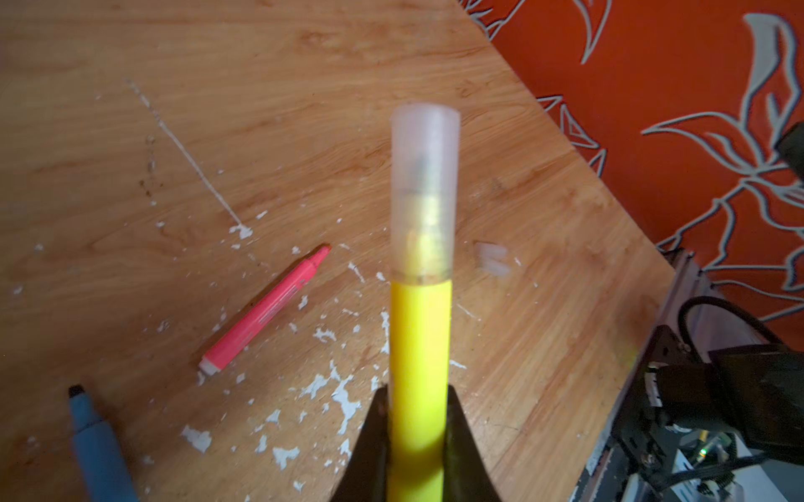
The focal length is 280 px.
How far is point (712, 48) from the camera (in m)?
0.410
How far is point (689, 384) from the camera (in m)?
0.306
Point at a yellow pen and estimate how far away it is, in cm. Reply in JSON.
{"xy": [425, 124], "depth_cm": 5.8}
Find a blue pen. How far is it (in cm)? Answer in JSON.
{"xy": [96, 446], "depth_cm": 15.9}
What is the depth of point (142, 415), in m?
0.176
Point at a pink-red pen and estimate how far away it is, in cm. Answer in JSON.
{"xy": [219, 356], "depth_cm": 19.2}
